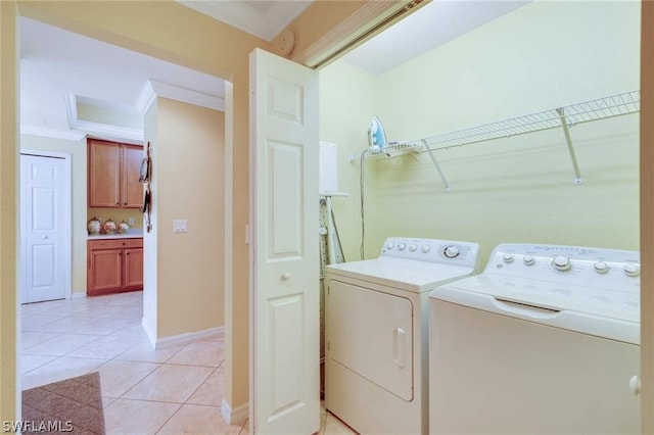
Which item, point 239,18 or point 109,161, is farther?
point 109,161

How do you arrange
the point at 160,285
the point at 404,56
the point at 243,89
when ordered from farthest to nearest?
the point at 160,285 → the point at 404,56 → the point at 243,89

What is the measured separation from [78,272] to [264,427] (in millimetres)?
4408

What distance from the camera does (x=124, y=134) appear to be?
4.27 meters

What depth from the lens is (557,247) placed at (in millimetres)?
1360

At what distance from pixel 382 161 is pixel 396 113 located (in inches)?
15.7

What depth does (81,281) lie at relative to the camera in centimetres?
428

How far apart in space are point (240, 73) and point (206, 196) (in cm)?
159

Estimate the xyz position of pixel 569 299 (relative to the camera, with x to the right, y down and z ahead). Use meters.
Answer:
(0.84, 0.29, 1.02)

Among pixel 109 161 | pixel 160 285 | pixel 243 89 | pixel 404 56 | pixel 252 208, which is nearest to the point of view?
pixel 252 208

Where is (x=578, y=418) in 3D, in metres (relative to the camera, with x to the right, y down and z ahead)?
(0.75, 0.60, 0.87)

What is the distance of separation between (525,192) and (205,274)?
2789 millimetres

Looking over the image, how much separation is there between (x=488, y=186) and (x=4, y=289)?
7.80 feet

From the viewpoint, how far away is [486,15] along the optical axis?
1801mm

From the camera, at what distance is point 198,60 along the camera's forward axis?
4.99ft

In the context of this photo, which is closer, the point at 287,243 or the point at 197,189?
the point at 287,243

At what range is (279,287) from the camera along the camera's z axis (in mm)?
1453

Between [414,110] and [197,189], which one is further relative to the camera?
[197,189]

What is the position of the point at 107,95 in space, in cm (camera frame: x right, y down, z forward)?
(-216, -121, 288)

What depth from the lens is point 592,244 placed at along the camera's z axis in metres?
1.49

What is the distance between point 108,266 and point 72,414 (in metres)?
3.21

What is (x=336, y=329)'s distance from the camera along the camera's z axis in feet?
5.59

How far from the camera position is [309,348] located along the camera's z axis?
5.21 feet
